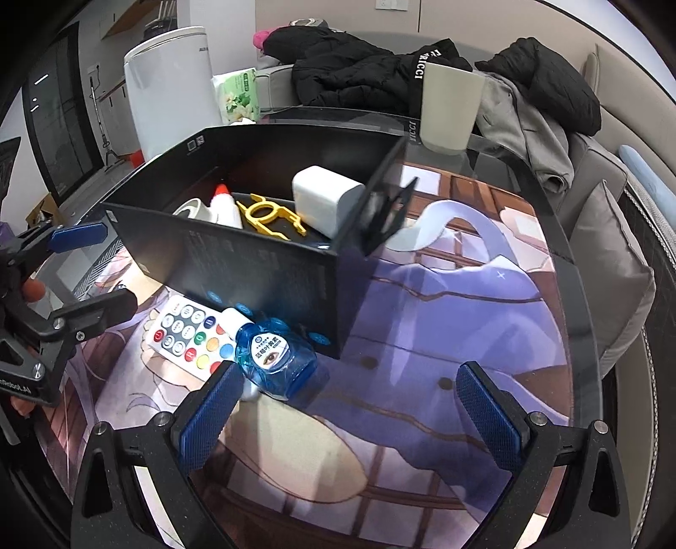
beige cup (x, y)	(450,110)
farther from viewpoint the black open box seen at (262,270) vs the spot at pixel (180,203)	the spot at pixel (180,203)
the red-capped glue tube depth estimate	17.8 cm
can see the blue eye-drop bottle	yes
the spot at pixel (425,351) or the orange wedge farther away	no orange wedge in this image
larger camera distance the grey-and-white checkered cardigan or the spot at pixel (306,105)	not in this picture
